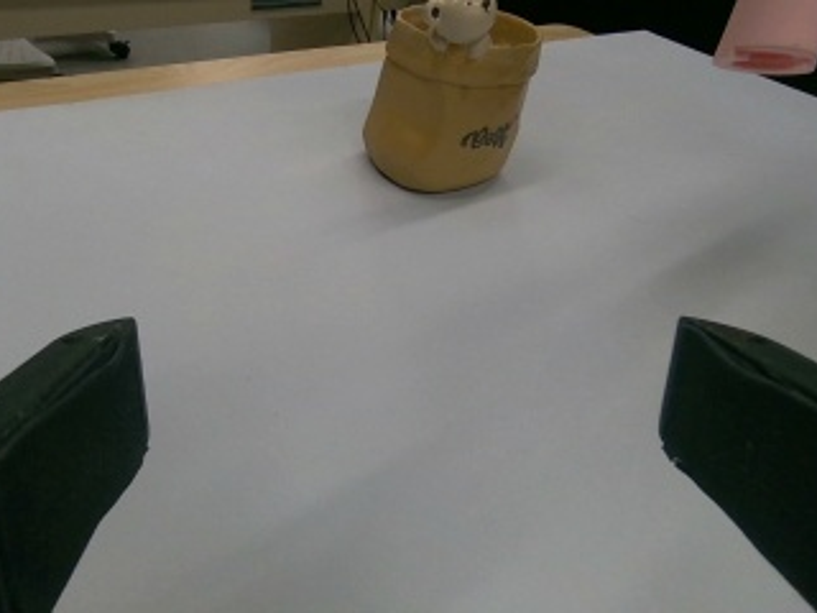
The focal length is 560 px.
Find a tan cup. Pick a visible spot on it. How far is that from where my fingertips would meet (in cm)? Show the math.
Where the fingertips would meet: at (393, 343), depth ≈ 11.4 cm
Tan cup: at (445, 118), depth ≈ 27.2 cm
Forward = object depth − fingertip depth = 27.2 − 11.4 = 15.8 cm
Right of the fingertips ≈ 3.9 cm
Down from the fingertips ≈ -10.0 cm
Distance = √(forward² + right² + down²) = √(15.8² + 3.9² + (-10.0)²) = 19.1 cm
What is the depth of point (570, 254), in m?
0.28
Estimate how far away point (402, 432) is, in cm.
18.6
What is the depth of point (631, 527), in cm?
16.9
